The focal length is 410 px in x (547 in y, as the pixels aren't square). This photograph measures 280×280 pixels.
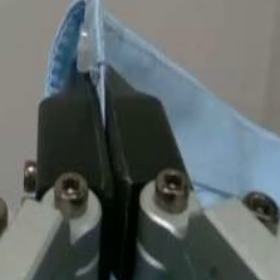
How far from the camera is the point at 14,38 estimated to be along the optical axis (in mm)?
655

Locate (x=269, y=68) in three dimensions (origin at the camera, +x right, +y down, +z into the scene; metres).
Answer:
(0.290, -0.127, 1.015)

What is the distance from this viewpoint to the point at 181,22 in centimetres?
84.4

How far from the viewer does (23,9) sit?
65.3 cm

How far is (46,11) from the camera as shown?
2.222ft

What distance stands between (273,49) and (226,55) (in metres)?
0.141

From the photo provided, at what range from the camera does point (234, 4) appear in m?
0.912

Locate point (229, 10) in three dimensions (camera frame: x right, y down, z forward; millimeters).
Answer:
(184, -208, 909)

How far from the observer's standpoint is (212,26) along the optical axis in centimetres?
89.4

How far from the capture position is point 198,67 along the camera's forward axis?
89.8 centimetres

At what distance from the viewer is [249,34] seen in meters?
0.957

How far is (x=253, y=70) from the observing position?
0.985m

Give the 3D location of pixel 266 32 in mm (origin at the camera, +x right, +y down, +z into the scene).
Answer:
(278, -185, 984)
